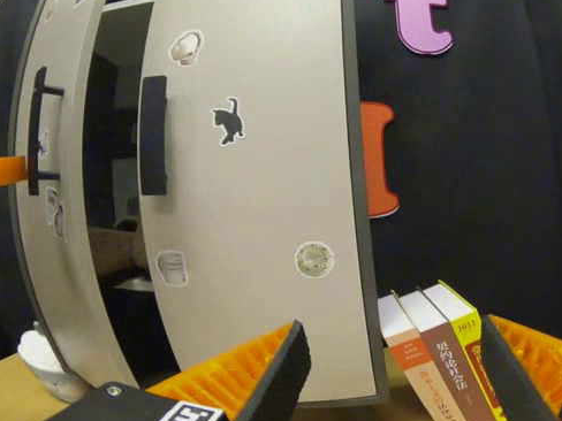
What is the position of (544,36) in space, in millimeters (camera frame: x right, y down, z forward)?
(721, -549, 725)

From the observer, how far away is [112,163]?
774mm

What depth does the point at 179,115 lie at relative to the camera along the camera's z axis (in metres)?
0.417

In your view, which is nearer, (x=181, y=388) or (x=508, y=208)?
(x=181, y=388)

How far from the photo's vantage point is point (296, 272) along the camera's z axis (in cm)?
41.9

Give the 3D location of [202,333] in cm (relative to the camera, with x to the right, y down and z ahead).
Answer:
(-10.9, 17.7, 44.3)

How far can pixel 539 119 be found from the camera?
2.496ft

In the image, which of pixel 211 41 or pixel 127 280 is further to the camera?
pixel 127 280

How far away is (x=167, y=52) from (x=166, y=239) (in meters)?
0.258

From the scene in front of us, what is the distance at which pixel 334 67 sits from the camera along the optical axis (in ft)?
1.290

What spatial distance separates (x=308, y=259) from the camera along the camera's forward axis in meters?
0.416

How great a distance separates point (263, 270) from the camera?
0.423 meters

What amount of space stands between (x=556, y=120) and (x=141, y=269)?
1.016 m

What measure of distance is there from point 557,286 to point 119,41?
124.1 cm

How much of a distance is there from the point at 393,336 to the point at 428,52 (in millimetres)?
793

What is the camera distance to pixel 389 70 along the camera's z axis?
0.841 metres

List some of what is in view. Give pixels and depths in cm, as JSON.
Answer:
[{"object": "brown shoe", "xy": [114, 251], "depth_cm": 45.7}]

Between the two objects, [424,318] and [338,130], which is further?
[424,318]
